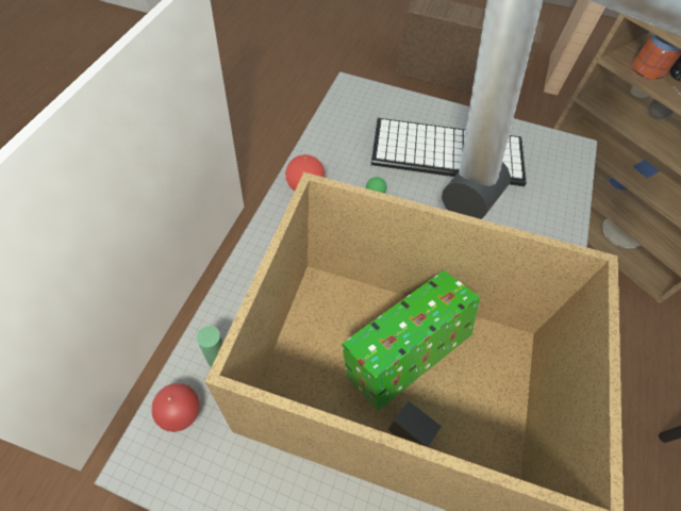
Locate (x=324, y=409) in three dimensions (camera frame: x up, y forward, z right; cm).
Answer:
(-22.0, 67.2, -2.4)

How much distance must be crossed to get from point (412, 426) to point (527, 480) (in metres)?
0.163

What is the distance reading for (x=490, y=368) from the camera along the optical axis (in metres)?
0.724

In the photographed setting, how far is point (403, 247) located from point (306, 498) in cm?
36.0

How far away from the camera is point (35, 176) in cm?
75.6

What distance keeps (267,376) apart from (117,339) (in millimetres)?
660

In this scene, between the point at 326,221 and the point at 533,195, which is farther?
the point at 533,195

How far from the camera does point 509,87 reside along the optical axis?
56.6 cm

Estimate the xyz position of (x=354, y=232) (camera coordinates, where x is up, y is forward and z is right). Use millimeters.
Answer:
(33, 683, 20)

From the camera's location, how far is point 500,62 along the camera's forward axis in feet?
1.777

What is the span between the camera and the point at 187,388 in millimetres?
630

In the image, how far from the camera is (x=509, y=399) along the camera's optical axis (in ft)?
2.298

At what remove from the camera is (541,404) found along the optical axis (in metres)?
0.651

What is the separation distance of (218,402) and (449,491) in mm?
271

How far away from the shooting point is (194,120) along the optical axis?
1181mm

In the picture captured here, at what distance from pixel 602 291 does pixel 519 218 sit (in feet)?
1.117

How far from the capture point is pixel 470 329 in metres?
0.695

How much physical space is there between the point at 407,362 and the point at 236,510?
0.949 ft

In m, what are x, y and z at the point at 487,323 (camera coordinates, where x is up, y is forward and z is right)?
(-0.108, 0.766, 0.235)
